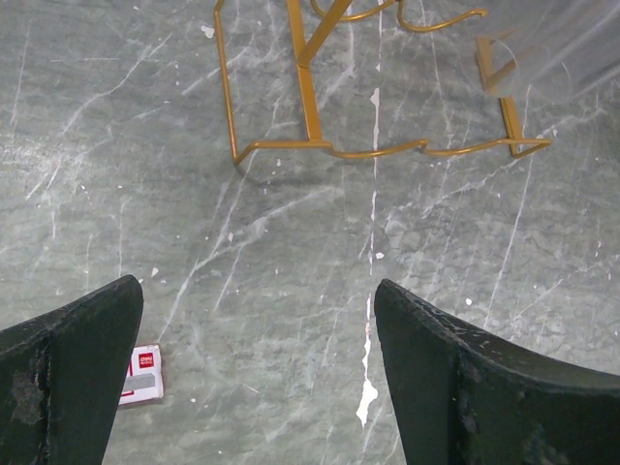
The point at pixel (x=257, y=292) to the surface at (x=462, y=174), how far? Measure in millimetres. Reply in plain English.

Estimated: 265 mm.

The surface at (x=462, y=174) is how far from the camera? Measure in millimetres. Reply in plain English.

It's 466 mm away.

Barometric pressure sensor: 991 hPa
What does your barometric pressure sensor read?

My barometric pressure sensor reads 991 hPa.

The surface at (x=267, y=70) is less than 800 mm from camera, true?

yes

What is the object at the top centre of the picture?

It is a gold-coloured metal wire rack or stand.

Does the surface at (x=401, y=25) appear deeper in the image than the point at pixel (x=257, y=292)?

yes

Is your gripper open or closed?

Open

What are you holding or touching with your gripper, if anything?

Nothing

